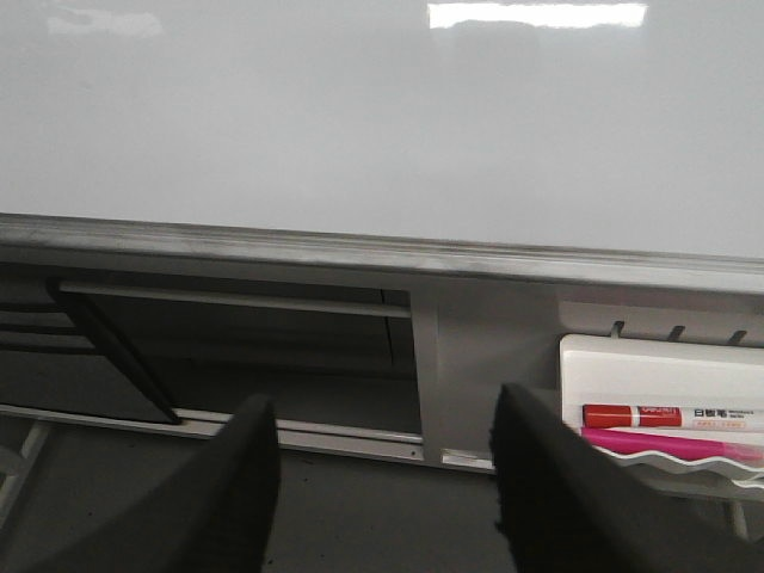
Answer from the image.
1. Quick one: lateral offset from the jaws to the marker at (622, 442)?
Right by 16.3 cm
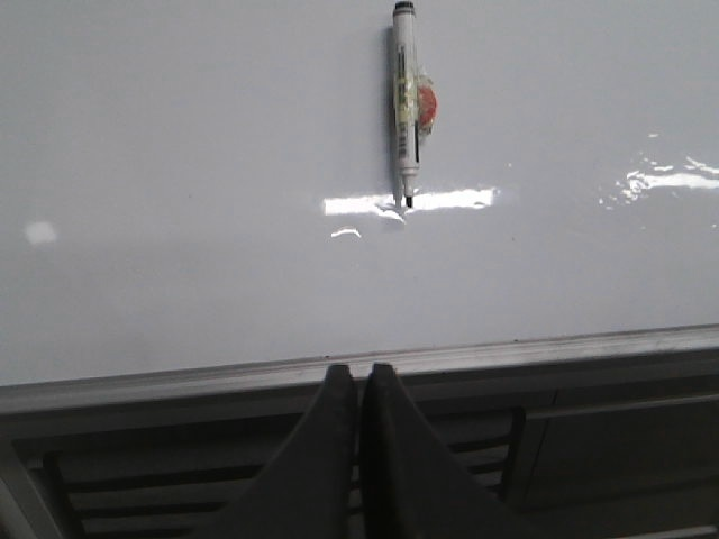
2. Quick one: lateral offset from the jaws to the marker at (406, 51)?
Right by 3.4 cm
